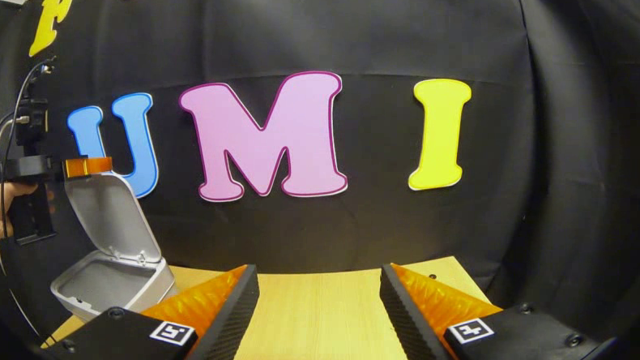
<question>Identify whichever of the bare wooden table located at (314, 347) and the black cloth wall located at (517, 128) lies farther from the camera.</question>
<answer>the black cloth wall</answer>
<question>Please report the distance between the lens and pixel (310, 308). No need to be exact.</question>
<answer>57 centimeters</answer>
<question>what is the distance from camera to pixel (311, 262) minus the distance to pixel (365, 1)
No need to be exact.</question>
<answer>25 centimeters</answer>
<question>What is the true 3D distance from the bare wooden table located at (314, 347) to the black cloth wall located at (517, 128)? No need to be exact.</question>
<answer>83 centimeters</answer>
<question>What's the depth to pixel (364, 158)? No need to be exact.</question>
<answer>58 centimeters</answer>
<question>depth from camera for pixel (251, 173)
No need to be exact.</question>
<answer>57 centimeters</answer>
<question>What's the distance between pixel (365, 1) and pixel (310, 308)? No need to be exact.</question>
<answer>83 centimeters</answer>
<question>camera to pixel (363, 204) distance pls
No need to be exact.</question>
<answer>63 centimeters</answer>
